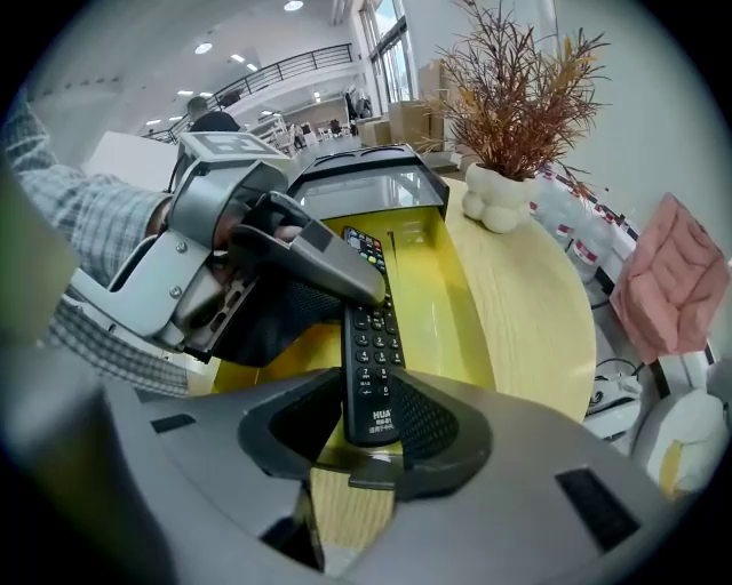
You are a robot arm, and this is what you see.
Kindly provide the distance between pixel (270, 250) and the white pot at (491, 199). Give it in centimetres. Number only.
26.2

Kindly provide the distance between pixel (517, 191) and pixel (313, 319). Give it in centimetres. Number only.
27.2

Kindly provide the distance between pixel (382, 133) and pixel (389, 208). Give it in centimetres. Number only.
301.0

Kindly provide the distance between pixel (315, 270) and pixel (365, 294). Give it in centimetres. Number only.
4.1

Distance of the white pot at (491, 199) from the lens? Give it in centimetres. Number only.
18.7

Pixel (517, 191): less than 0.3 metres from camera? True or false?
True

